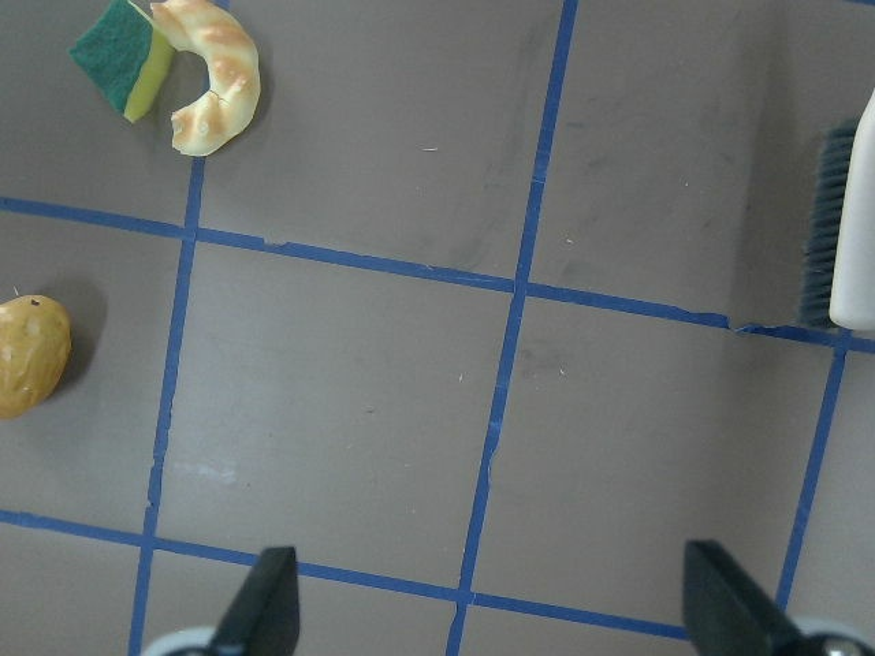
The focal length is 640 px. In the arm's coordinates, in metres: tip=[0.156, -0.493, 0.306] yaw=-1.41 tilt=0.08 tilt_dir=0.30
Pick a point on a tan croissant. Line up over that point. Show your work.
Tan croissant: pixel (198, 28)
Going straight down, the gripper lands at: (465, 397)
Offset right in the picture ~ -0.175 m
Offset up in the picture ~ 0.260 m
Picture right, in the arm's axes = (cos(yaw), sin(yaw)) = (cos(-1.41), sin(-1.41)) = (0.160, -0.987)
Picture up, in the arm's axes = (-sin(yaw), cos(yaw)) = (0.987, 0.160)
Move = offset right * picture right + offset up * picture up = -0.175 * (0.160, -0.987) + 0.260 * (0.987, 0.160) = (0.229, 0.214) m
Goal = tip + move = (0.156, -0.493) + (0.229, 0.214) = (0.385, -0.279) m
Distance to move = sqrt(0.229**2 + 0.214**2) = 0.313 m
Lined up to begin with (within 0.02 m)? 0.313 >= 0.02, so no
